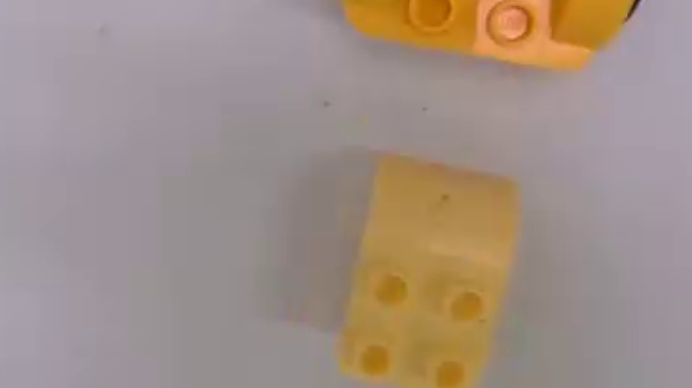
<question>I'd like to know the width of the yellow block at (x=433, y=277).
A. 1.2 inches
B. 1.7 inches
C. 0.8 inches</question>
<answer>A.</answer>
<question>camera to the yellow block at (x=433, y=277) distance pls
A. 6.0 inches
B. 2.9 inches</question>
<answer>A.</answer>
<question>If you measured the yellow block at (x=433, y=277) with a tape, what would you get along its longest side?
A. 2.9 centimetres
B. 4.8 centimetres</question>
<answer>B.</answer>
